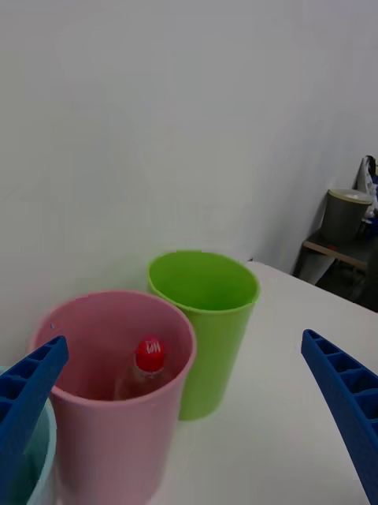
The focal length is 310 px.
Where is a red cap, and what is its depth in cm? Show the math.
Position in the image: (149, 355)
Opposite edges: (150, 338), (150, 372)
Apparent span = 372 - 338 = 34 px
True span: about 3.4 cm
Depth = focal length * true span / apparent span = 310 * 3.4 / 34 = 31.0 cm
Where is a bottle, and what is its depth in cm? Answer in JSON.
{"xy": [145, 371], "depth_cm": 32.1}
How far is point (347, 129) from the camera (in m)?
1.366
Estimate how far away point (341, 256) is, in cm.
145.0
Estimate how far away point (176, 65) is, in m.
0.454
